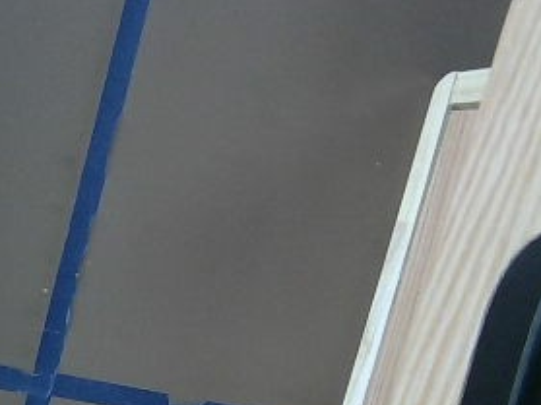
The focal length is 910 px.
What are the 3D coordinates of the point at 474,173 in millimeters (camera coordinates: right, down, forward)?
(53, -7, 246)

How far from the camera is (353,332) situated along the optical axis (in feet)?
1.316

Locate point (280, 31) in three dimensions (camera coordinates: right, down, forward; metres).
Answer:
(0.004, -0.070, 0.379)

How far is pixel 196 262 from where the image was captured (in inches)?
14.75

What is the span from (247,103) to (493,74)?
0.472 ft

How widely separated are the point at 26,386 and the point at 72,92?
11.9 centimetres

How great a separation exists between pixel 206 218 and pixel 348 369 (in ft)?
0.309

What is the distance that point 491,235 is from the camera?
0.234 metres

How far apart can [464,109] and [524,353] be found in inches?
10.06

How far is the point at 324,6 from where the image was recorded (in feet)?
1.262

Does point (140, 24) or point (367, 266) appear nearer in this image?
point (140, 24)

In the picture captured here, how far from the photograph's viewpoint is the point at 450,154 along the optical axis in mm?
379

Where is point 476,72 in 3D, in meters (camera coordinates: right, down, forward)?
(0.082, -0.052, 0.379)

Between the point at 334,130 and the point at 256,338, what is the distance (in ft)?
0.308

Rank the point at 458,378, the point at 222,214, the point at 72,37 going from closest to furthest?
1. the point at 458,378
2. the point at 72,37
3. the point at 222,214

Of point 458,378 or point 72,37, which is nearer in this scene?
point 458,378

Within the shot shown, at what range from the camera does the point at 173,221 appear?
14.56 inches

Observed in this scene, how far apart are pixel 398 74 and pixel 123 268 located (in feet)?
0.472

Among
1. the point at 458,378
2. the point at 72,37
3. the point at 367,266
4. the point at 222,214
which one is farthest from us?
the point at 367,266

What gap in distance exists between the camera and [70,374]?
1.182 feet

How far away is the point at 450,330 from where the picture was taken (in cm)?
24.0

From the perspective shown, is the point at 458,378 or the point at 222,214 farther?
the point at 222,214

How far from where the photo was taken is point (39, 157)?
349mm
